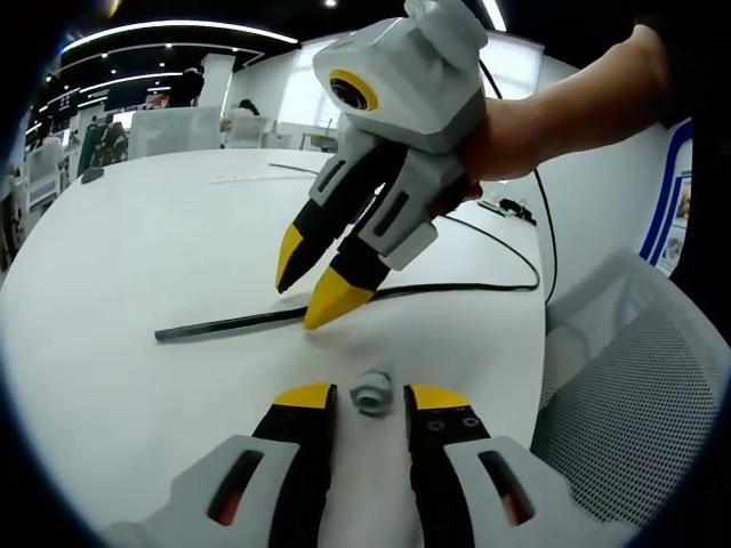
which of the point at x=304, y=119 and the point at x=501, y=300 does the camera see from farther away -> the point at x=304, y=119
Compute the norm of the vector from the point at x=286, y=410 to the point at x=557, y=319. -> approximately 37.5 centimetres
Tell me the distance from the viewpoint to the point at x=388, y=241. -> approximately 12.1 centimetres
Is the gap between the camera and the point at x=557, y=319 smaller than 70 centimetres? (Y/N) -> Y
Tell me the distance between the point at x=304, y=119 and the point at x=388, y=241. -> approximately 436.5 centimetres
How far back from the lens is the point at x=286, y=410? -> approximately 8.1 centimetres
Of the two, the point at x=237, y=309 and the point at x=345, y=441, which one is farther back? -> the point at x=237, y=309
